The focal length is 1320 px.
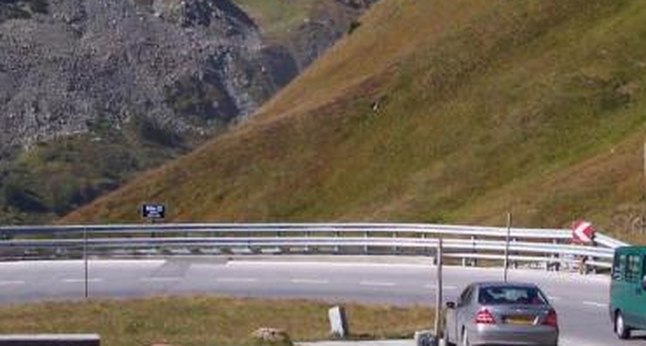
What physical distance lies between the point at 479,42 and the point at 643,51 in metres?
11.0

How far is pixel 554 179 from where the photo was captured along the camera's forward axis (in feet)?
194

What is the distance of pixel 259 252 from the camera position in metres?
56.6

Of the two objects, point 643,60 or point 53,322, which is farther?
point 643,60

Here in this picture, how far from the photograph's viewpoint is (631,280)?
90.5 ft

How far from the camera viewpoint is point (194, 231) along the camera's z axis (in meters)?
59.4

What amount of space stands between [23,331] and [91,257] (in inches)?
1046

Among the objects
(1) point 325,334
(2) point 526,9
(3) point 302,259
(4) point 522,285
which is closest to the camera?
(4) point 522,285

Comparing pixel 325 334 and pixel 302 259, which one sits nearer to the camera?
pixel 325 334

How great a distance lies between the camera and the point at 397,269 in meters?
48.3

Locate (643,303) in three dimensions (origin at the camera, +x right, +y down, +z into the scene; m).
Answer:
(6.50, 2.64, 26.69)

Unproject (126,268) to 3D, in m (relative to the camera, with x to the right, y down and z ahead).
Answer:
(-7.42, 3.59, 50.30)

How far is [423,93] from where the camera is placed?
246ft

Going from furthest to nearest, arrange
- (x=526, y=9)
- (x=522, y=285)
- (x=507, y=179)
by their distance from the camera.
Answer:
(x=526, y=9) → (x=507, y=179) → (x=522, y=285)

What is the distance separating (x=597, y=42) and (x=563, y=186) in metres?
17.2

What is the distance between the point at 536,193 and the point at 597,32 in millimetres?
17943

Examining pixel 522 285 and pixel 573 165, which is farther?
pixel 573 165

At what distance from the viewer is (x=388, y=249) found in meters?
54.4

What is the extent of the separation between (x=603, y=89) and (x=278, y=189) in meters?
18.6

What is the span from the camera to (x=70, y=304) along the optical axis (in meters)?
35.3

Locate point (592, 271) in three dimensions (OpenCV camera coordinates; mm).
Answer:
(9296, 3398, 45381)

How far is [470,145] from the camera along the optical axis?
2704 inches

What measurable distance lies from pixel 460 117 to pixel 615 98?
888cm
